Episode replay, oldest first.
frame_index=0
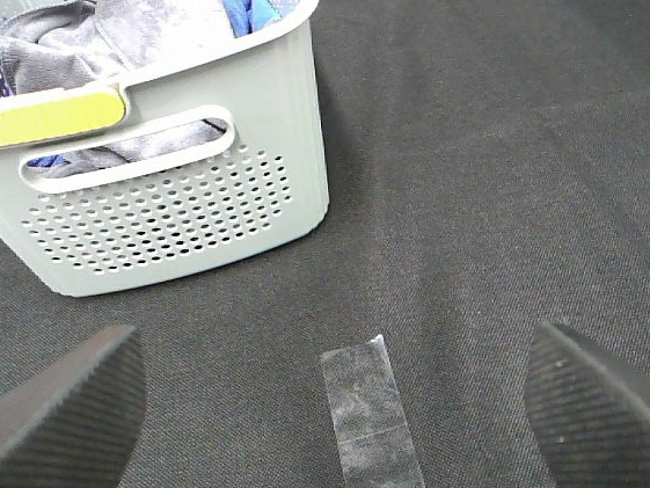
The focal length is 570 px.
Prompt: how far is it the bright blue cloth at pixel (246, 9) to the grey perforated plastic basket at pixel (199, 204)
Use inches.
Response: About 10.5 inches

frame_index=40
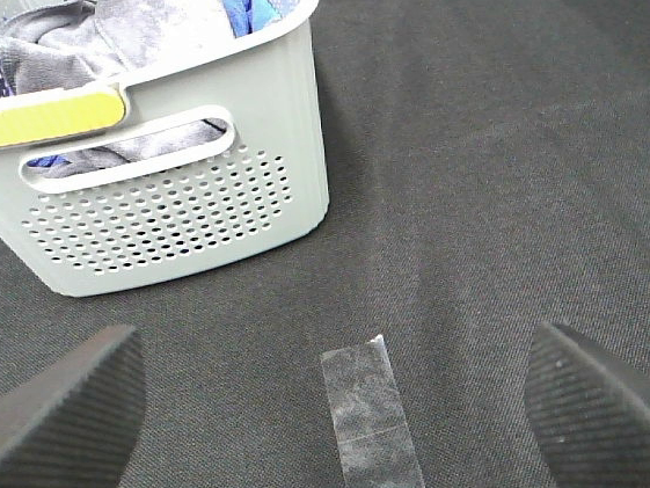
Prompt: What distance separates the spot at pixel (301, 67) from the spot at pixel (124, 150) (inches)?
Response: About 6.0 inches

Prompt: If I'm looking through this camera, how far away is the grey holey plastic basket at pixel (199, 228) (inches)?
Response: About 15.8 inches

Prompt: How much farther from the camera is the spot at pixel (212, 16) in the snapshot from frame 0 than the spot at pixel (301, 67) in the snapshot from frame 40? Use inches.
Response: 6.5 inches

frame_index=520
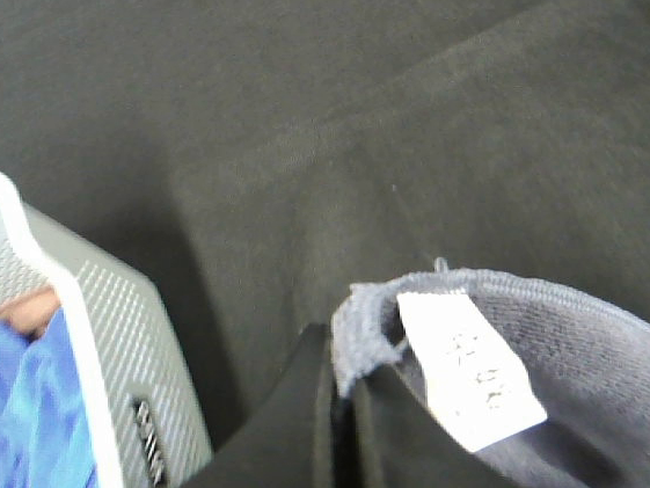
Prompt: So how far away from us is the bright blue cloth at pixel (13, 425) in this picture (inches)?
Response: About 16.3 inches

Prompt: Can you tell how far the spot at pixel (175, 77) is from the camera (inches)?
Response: About 23.6 inches

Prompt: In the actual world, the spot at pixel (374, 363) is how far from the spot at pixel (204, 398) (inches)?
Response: About 16.2 inches

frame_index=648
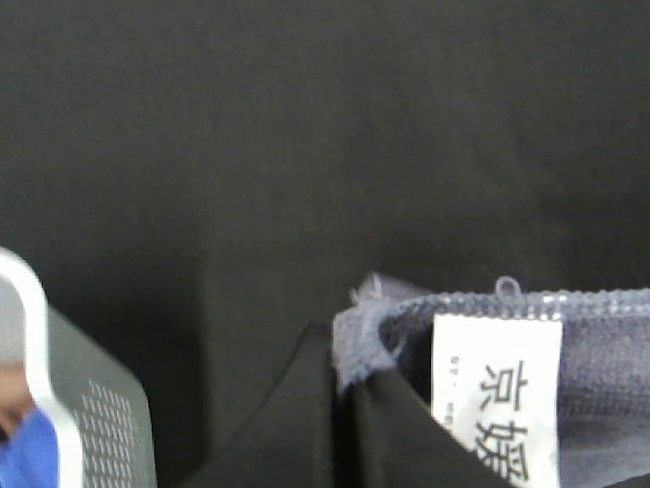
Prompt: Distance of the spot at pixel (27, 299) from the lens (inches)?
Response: About 10.9 inches

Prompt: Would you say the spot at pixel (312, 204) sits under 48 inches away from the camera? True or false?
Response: True

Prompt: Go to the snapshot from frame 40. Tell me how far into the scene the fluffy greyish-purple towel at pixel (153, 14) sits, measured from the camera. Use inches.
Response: About 20.4 inches

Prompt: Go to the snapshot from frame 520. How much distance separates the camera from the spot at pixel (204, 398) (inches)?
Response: About 18.9 inches

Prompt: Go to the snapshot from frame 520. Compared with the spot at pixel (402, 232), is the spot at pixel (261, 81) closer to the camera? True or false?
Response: False

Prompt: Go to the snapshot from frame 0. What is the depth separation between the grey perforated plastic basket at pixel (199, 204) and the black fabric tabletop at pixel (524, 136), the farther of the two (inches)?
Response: About 4.6 inches

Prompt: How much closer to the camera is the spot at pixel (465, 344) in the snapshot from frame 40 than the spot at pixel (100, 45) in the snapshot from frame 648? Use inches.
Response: 8.9 inches

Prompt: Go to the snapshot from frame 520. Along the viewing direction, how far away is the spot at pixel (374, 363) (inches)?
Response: About 3.9 inches

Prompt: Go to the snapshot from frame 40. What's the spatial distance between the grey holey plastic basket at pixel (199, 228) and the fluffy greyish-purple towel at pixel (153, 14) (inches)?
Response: About 9.5 inches

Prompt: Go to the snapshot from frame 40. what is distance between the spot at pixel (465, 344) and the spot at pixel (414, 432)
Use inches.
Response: About 2.7 inches

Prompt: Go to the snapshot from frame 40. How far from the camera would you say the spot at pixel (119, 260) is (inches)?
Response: About 16.1 inches

